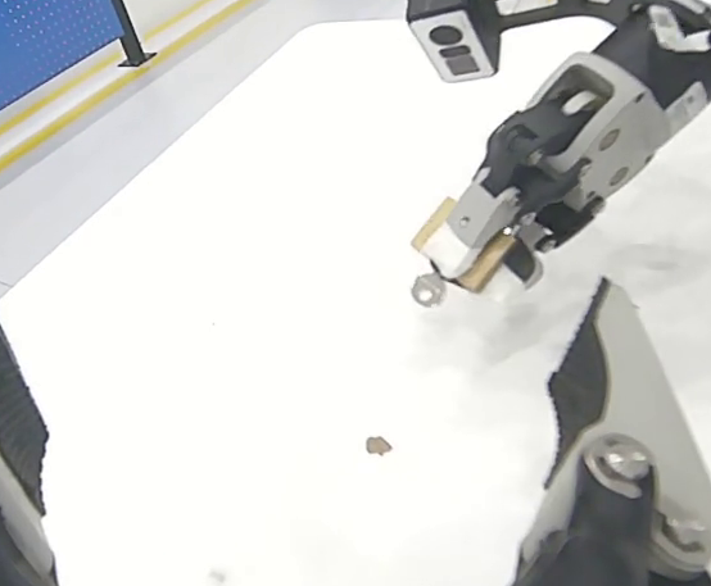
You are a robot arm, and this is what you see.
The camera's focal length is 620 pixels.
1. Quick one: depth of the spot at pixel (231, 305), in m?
around 0.432 meters
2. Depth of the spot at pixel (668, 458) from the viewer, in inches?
around 3.7 inches
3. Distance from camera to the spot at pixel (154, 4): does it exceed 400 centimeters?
no
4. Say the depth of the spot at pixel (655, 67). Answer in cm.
around 27.7 centimeters
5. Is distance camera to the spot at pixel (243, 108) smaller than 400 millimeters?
no
